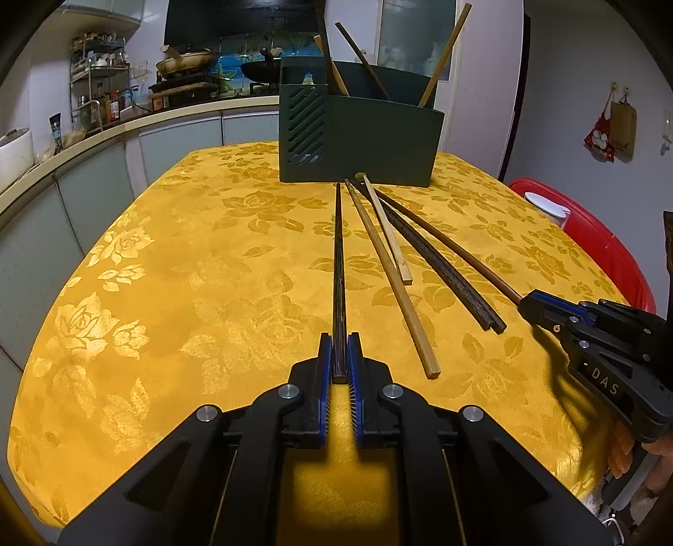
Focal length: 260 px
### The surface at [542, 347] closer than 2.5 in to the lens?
No.

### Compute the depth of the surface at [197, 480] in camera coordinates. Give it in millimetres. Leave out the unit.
37

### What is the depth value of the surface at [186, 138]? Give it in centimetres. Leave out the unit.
76.2

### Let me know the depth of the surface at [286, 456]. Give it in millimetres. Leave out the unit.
88

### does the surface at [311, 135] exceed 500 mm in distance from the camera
No.

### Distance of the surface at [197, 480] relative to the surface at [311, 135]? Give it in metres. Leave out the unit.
0.316

